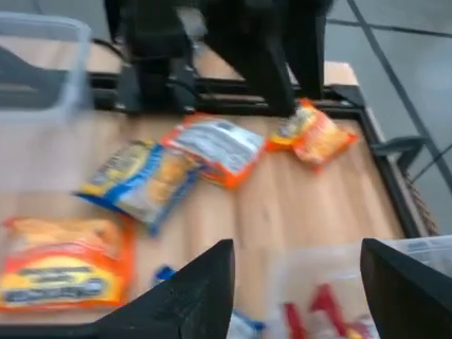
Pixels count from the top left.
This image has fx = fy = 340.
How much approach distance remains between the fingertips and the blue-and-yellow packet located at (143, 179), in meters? 0.312 m
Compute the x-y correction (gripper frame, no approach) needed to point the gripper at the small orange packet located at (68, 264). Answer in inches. Left by 8.9 in and down by 5.7 in
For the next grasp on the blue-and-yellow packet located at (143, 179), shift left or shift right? Left
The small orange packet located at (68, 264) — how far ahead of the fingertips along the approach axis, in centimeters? 22.0 cm
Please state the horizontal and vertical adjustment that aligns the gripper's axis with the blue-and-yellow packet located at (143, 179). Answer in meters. Left by 0.168 m and down by 0.080 m
